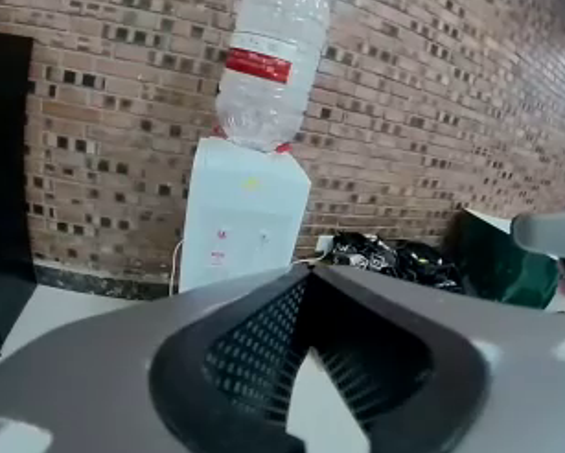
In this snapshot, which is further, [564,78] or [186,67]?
[564,78]

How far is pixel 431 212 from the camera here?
1470 mm

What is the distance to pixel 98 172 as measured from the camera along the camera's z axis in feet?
3.15

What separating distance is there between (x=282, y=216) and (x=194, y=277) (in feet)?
0.97

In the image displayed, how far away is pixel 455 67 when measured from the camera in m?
1.04

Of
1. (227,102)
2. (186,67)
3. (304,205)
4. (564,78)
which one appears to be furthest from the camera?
(564,78)

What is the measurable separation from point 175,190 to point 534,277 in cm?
176.5

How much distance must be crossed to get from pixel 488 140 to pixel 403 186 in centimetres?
66.7

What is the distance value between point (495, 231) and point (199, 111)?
4.938ft

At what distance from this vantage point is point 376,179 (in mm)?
1257

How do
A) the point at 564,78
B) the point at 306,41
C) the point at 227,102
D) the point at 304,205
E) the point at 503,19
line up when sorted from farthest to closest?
the point at 564,78
the point at 503,19
the point at 304,205
the point at 227,102
the point at 306,41

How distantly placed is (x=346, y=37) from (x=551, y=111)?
1.83m

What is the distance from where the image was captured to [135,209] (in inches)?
42.09

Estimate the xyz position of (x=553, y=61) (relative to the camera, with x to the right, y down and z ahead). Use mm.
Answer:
(1914, -1019, 1169)

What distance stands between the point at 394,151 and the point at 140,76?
3.648 feet

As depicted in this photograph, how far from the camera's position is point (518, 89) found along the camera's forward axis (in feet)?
3.95

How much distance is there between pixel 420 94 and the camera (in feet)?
3.54

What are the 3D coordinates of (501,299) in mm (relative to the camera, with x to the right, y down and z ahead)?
(1169, 480, 1314)

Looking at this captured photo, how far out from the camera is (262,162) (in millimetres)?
693

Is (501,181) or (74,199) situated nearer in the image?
(74,199)

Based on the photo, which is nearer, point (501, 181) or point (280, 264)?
point (280, 264)

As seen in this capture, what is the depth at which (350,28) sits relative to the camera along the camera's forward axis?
33.96 inches

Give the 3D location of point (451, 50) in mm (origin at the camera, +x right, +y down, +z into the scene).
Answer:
(815, -803, 990)
